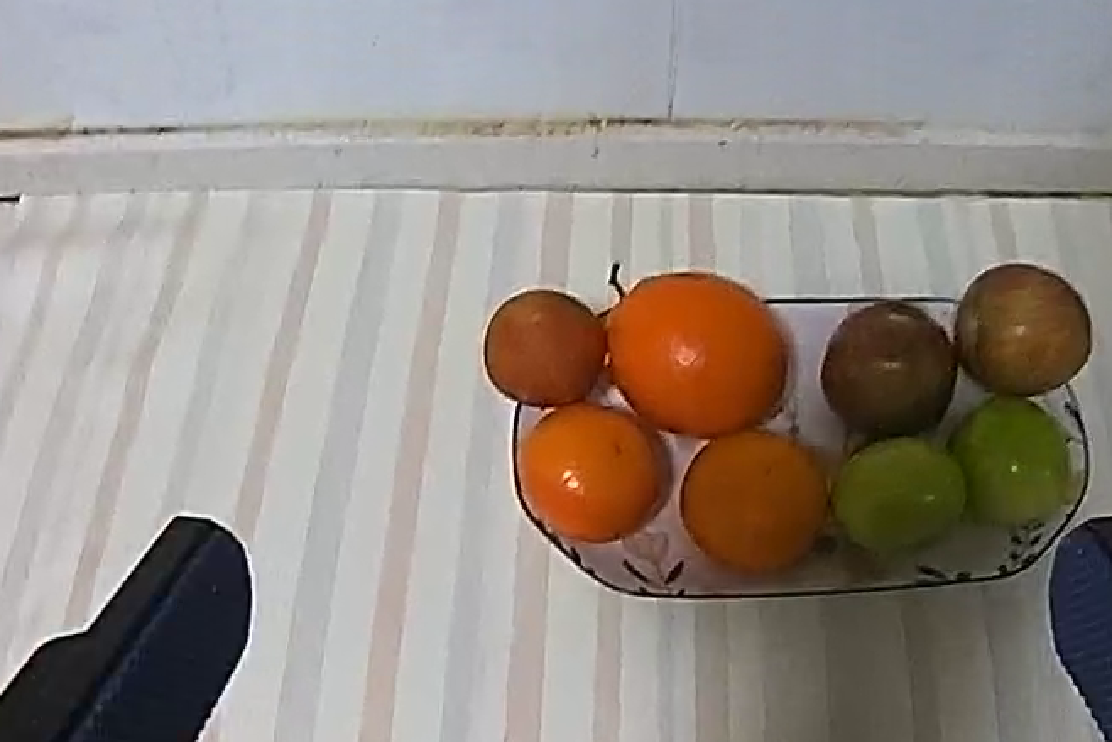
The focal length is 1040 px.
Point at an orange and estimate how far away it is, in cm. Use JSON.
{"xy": [698, 359], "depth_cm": 44.3}
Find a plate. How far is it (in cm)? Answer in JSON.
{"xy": [659, 563], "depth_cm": 44.2}
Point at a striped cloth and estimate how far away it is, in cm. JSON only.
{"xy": [435, 709], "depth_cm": 40.6}
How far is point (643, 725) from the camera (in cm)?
40.4
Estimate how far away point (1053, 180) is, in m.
0.59
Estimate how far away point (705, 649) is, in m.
0.43
